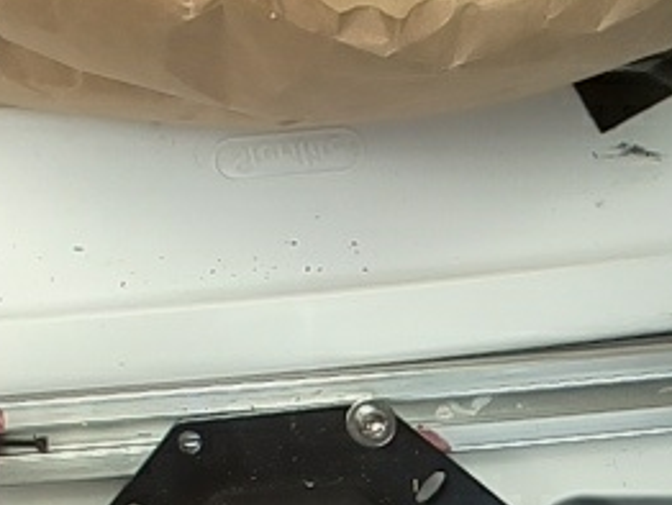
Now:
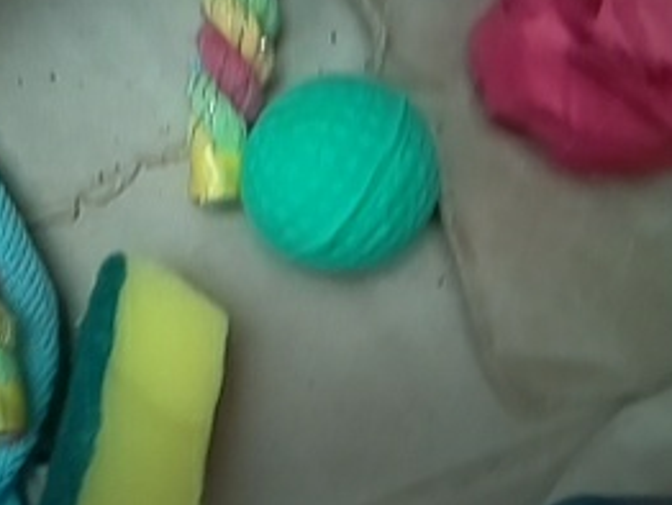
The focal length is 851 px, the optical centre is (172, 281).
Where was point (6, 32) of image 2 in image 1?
out of view
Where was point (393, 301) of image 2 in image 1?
out of view
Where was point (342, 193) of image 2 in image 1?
out of view
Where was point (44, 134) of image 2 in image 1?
out of view
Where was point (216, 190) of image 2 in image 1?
out of view
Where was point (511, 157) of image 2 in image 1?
out of view
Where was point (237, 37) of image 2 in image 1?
out of view
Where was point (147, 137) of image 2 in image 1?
out of view
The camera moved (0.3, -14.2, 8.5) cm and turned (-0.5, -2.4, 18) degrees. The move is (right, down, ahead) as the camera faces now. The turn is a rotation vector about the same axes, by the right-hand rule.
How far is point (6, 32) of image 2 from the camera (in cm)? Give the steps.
Match in image 1: out of view, so can't triangulate
Depth by eye ≈ 19.4 cm
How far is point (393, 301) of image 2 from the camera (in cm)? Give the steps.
Match in image 1: out of view, so can't triangulate
Depth by eye ≈ 19.2 cm
